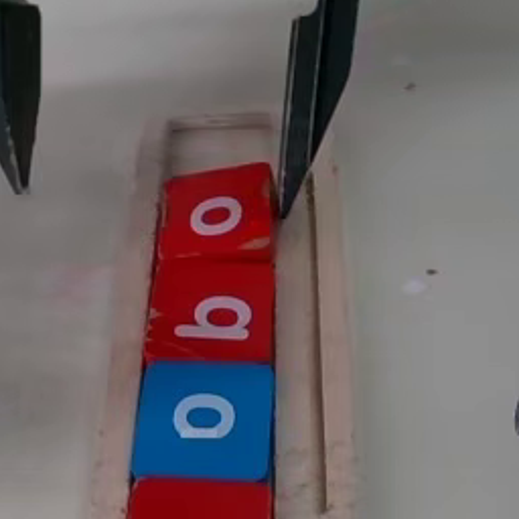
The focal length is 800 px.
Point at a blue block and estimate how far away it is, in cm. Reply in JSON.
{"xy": [201, 412], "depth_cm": 17.7}
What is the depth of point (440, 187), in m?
0.22
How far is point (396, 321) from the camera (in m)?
0.20
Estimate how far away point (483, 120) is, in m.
0.23
